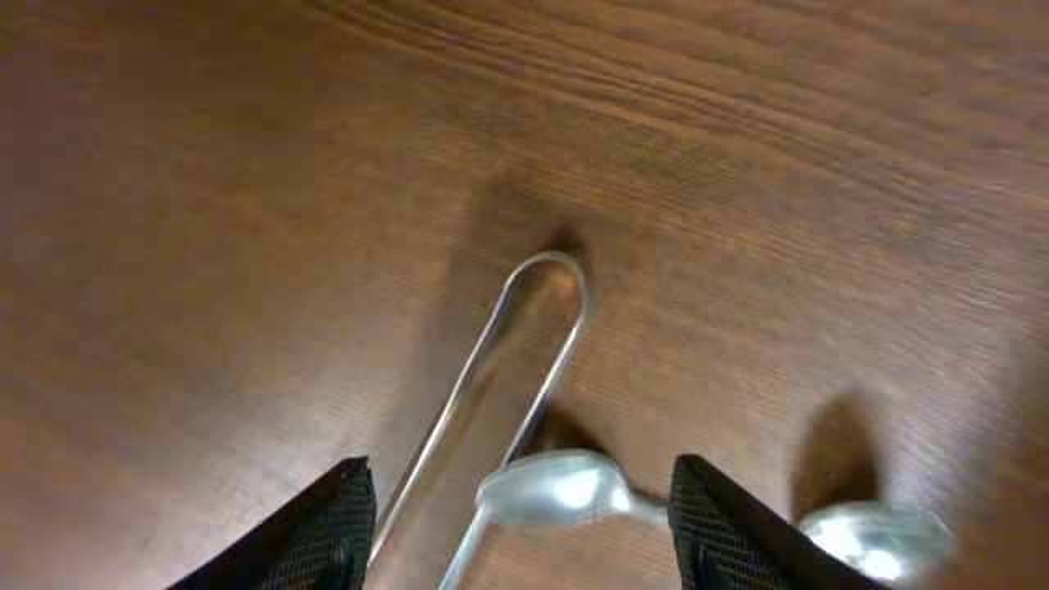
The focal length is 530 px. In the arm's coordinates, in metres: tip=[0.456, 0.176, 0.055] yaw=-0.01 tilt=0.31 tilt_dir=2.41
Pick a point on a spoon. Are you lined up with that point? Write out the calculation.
Spoon: pixel (563, 489)
Where the gripper would land: (572, 362)
Gap right in the picture ≈ 0.000 m
Gap up in the picture ≈ -0.034 m
Picture right, in the arm's axes = (cos(yaw), sin(yaw)) = (cos(-0.01), sin(-0.01)) = (1.000, -0.010)
Picture up, in the arm's axes = (-sin(yaw), cos(yaw)) = (0.010, 1.000)
Move = gap right * picture right + gap up * picture up = 0.000 * (1.000, -0.010) + (-0.034) * (0.010, 1.000) = (0.000, -0.034) m
New position = tip + move = (0.456, 0.176) + (0.000, -0.034) = (0.456, 0.142) m
Length of the move = sqrt(0.000^2 + (-0.034)^2) = 0.034 m
Lined up (within 0.02 m)? 0.034 >= 0.02, so no
